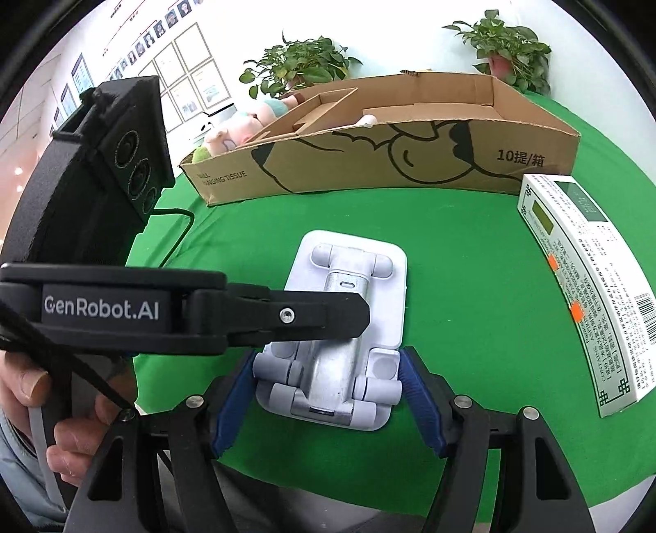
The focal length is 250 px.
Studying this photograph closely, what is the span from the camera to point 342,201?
0.764ft

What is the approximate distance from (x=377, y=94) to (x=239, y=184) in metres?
0.369

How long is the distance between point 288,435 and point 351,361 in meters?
0.059

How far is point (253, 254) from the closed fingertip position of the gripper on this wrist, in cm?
12.8

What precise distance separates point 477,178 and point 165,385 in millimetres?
314

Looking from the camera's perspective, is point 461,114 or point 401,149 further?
point 461,114

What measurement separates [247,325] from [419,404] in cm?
6.7

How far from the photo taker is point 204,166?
25.5 centimetres

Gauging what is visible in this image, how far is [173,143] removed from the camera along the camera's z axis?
1608mm

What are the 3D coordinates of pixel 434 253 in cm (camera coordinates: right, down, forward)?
(7.6, -2.0, 16.5)

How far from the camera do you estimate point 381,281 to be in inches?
5.11

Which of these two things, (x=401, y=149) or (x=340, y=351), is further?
(x=401, y=149)

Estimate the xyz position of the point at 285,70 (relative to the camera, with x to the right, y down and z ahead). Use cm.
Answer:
(-17.5, -91.4, 77.9)

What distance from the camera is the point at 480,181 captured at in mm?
181

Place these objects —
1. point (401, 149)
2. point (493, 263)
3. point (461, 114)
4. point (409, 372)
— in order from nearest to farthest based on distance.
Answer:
point (409, 372) → point (493, 263) → point (401, 149) → point (461, 114)

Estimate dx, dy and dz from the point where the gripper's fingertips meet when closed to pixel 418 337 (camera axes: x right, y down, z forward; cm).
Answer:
(5.1, -0.5, 0.3)

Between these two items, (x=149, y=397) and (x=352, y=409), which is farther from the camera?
(x=149, y=397)

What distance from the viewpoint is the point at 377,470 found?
0.094 meters

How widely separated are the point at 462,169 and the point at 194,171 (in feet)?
0.999

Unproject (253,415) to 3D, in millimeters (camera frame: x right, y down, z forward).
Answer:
(-43, 78, 127)

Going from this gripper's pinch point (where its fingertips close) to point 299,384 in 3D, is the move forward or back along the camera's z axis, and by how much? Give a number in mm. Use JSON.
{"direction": "back", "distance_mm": 23}

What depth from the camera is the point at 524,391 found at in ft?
0.300

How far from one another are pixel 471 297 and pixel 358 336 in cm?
8.4

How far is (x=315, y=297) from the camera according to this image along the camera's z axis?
0.302 ft

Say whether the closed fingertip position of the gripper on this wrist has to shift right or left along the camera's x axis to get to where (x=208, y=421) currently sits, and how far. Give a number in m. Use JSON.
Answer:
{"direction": "left", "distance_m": 0.038}

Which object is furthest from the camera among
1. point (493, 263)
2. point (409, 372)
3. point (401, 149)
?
point (401, 149)

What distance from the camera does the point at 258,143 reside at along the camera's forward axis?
226 millimetres
